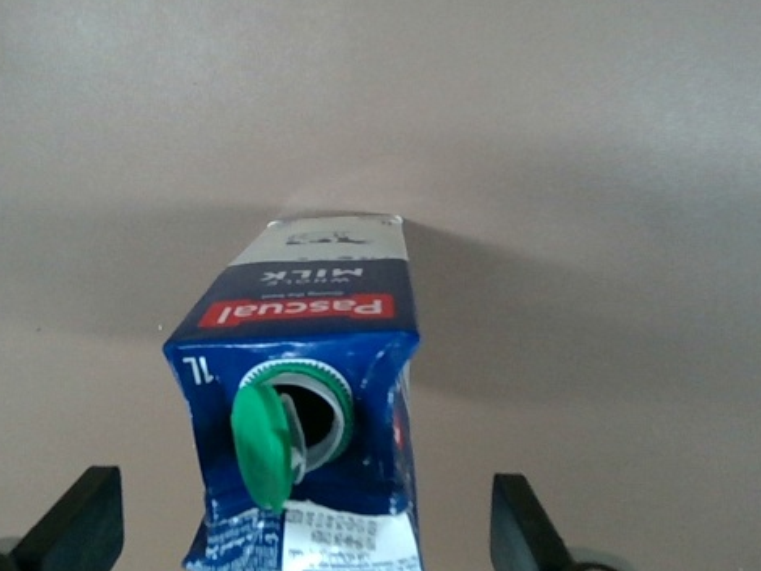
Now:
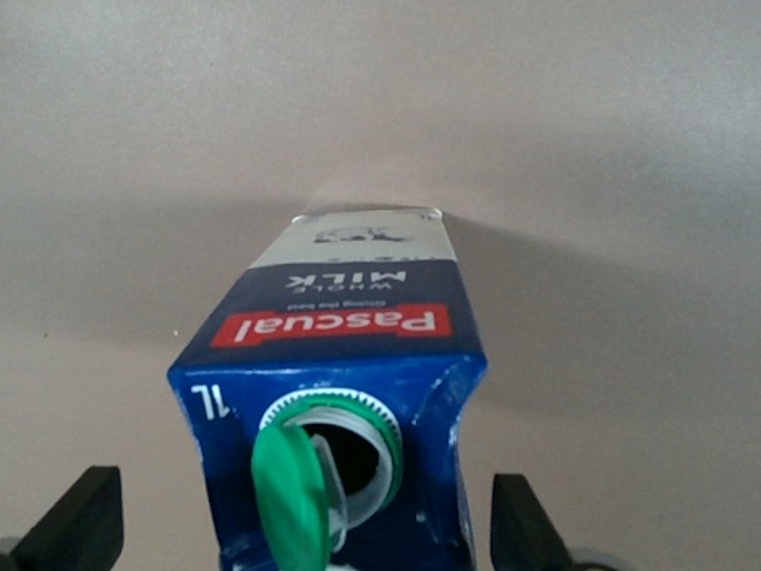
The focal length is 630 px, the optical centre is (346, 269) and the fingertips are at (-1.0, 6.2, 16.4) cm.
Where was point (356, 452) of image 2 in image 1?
[315, 411]
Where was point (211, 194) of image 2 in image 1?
[193, 201]
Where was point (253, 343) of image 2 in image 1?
[233, 324]
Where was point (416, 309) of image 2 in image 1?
[368, 298]
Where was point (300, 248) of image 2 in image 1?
[274, 249]
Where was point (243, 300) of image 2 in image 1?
[225, 290]
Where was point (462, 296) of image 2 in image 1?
[407, 288]
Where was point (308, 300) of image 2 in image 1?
[279, 290]
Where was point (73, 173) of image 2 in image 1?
[67, 181]
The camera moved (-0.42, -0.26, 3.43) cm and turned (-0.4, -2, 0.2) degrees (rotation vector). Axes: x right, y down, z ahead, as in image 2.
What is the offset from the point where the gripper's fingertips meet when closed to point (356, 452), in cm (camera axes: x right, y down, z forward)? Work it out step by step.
Same point in image 1: (315, 411)
Lens distortion: small
Corrected for the turn = (315, 411) rotated by (0.4, 2, -0.2) degrees = (338, 406)
Shift in y = 406 - 452 = -46 px
Pixels from centre = 406 - 269 = 137 px
Depth = (focal length * move down - pixels from centre * move ahead) / shift = (630 * (-0.26) - 137 * 3.43) / (-46) = (-163.8 - 469.91) / (-46) = -633.71 / (-46) = 13.8 cm
Right of the camera = (x - centre x) * depth / focal length = (356 - 346) * 13.8 / 630 = 0.2 cm
Down from the camera = (y - centre y) * depth / focal length = (452 - 269) * 13.8 / 630 = 4.0 cm
Offset = (right, down, depth) - fingertips = (0.2, 4.0, 13.8) - (-1.0, 6.2, 16.4) = (1.2, -2.2, -2.6) cm
Is that point where the fingertips would close? no
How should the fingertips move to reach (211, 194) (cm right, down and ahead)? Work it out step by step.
Same point in image 1: (193, 201)
Lens distortion: small
Corrected for the turn = (193, 201) rotated by (0.4, 2, -0.2) degrees = (216, 198)
Shift in x = 216 - 211 = 5 px, too small to triangulate
Depth: about 31.7 cm
Right of the camera = (x - centre x) * depth / focal length = (211 - 346) * 31.7 / 630 = -6.8 cm
Down from the camera = (y - centre y) * depth / focal length = (194 - 269) * 31.7 / 630 = -3.8 cm
Offset = (right, down, depth) - fingertips = (-6.8, -3.8, 31.7) - (-1.0, 6.2, 16.4) = (-5.8, -10.0, 15.3) cm
Is that point where the fingertips would close? no
